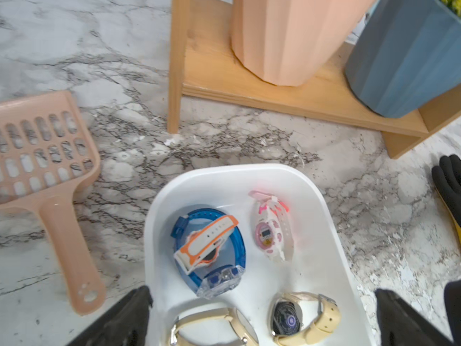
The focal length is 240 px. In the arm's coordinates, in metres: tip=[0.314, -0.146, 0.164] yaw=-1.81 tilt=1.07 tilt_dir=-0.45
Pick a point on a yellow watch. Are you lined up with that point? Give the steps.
Yellow watch: pixel (291, 336)
Going straight down, the gripper lands at: (206, 314)
Gap right in the picture ≈ 0.071 m
Gap up in the picture ≈ -0.016 m
Picture right, in the arm's axes = (cos(yaw), sin(yaw)) = (cos(-1.81), sin(-1.81)) = (-0.237, -0.972)
Picture up, in the arm's axes = (-sin(yaw), cos(yaw)) = (0.972, -0.237)
Move = gap right × picture right + gap up × picture up = 0.071 × (-0.237, -0.972) + (-0.016) × (0.972, -0.237) = (-0.032, -0.065) m
Target = tip + move = (0.314, -0.146) + (-0.032, -0.065) = (0.282, -0.211) m
Distance to move = √((-0.032)² + (-0.065)²) = 0.072 m
Lined up (within 0.02 m)? 0.072 ≥ 0.02, so no
